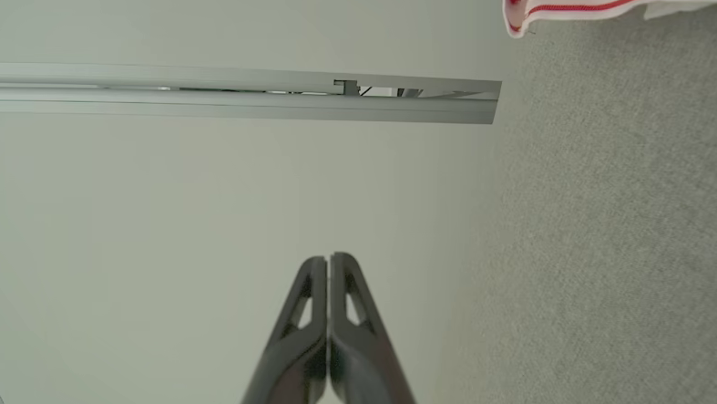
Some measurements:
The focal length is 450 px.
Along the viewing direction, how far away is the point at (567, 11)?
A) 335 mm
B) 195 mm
B

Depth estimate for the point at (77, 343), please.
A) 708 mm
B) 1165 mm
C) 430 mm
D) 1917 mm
A

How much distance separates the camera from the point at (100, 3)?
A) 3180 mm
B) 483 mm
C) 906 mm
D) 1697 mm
B

